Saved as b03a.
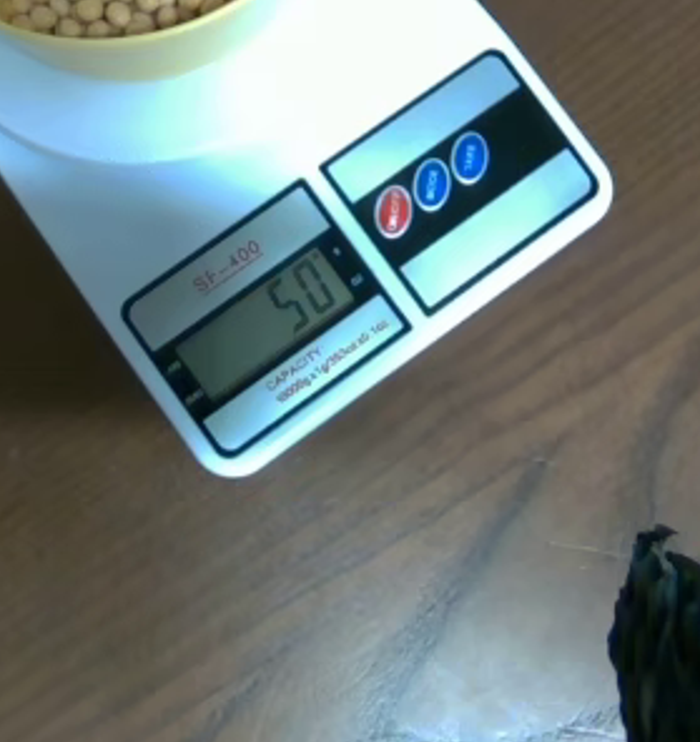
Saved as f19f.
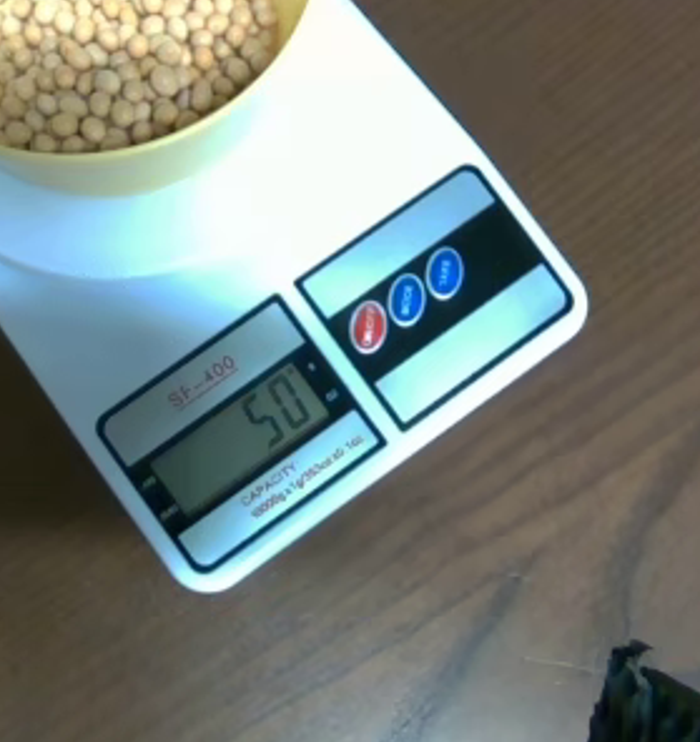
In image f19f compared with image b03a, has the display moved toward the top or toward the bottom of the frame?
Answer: Toward the bottom
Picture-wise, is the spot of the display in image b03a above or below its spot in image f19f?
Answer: Above
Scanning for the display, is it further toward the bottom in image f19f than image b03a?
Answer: Yes
